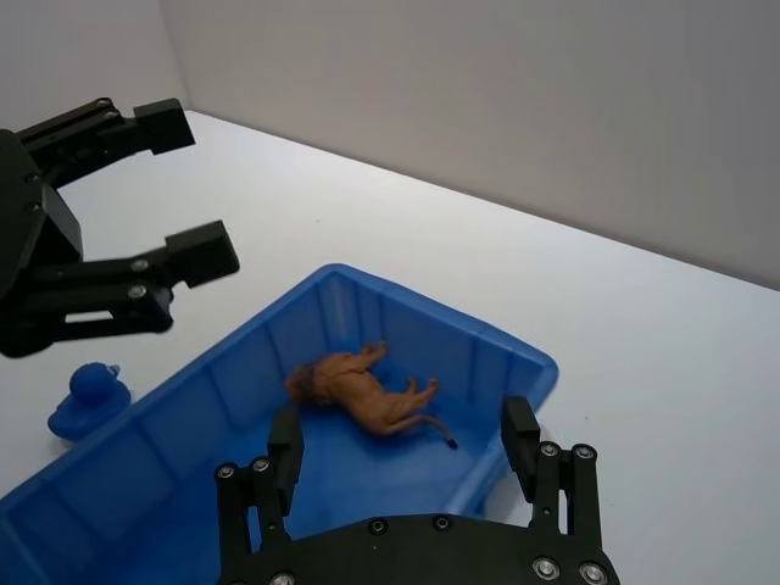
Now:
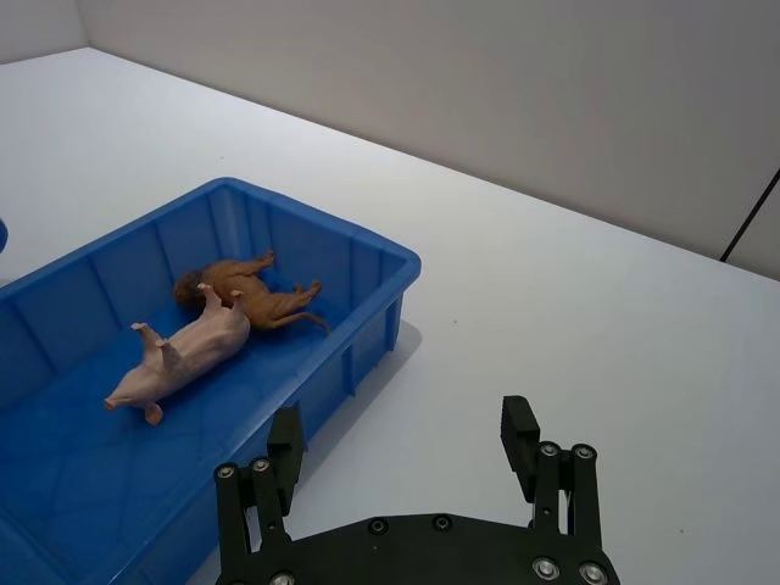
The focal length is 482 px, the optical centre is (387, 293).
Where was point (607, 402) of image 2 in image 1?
out of view
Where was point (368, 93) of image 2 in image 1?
[466, 146]
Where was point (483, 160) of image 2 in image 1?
[597, 214]
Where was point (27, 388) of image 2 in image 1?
[150, 501]
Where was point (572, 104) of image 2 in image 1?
[709, 154]
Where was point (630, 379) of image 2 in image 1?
out of view
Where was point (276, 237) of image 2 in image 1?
[387, 326]
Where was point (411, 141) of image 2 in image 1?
[513, 195]
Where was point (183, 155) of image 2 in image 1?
[281, 221]
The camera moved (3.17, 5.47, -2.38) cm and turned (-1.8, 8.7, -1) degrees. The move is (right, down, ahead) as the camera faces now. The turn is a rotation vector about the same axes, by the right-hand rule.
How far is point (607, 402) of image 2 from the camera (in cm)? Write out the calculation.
Match in image 1: out of view, so can't triangulate
Depth ≈ 32.0 cm
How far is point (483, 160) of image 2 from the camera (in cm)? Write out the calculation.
Match in image 1: (597, 214)
Lens distortion: small
With the camera's turn undone = (597, 214) rotated by (1.8, -8.7, 1) degrees = (517, 206)
Disparity in y = 206 - 160 = 46 px
Pixels from centre = 206 - 293 = -87 px
Depth = (focal length * move down - pixels from centre * move ahead) / disparity = (482 * 5.47 - (-87) * (-2.38)) / 46 = (2636.54 - 207.06) / 46 = 2429.48 / 46 = 52.8 cm
